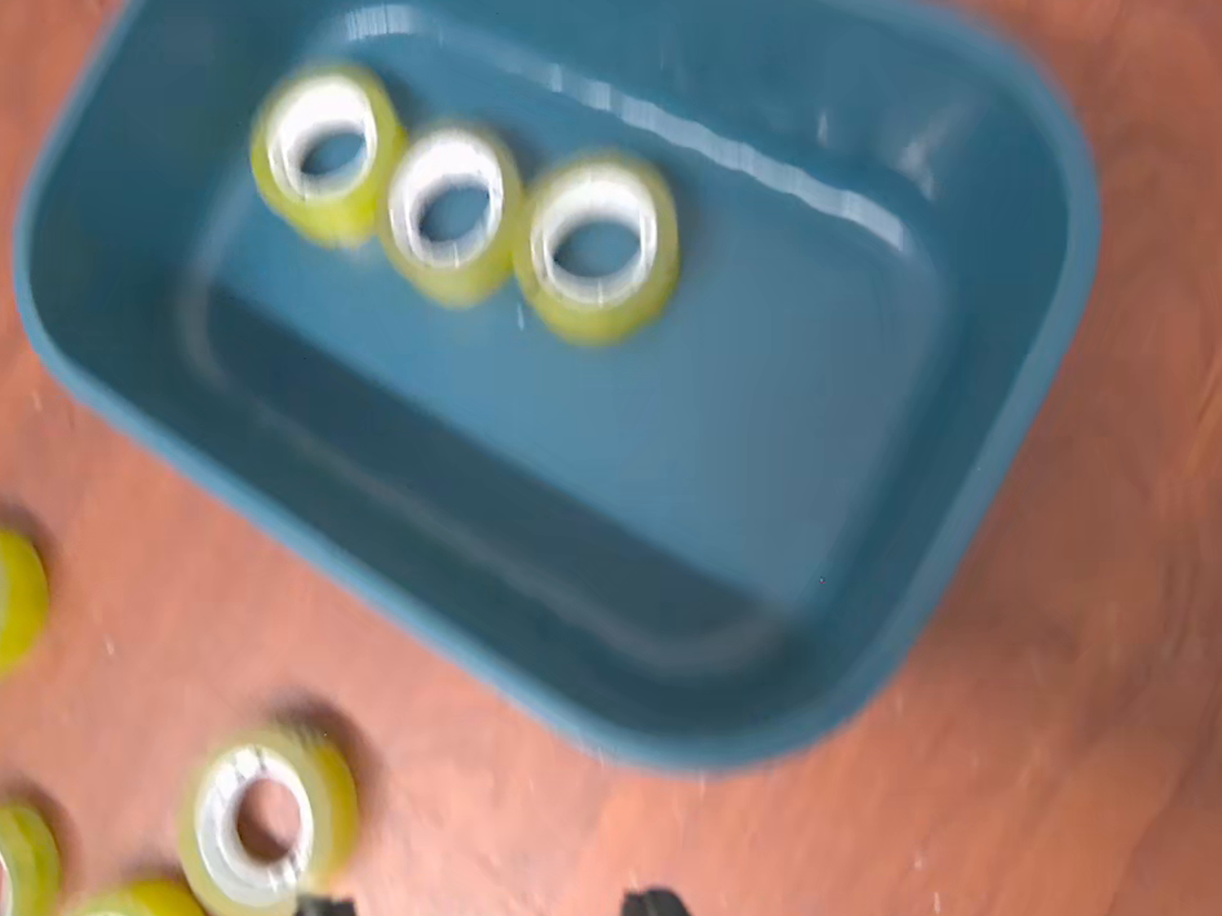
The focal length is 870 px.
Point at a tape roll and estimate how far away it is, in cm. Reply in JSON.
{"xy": [333, 104], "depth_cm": 27.6}
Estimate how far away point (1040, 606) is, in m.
0.219
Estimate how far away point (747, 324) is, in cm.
24.5
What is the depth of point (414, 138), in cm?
28.0
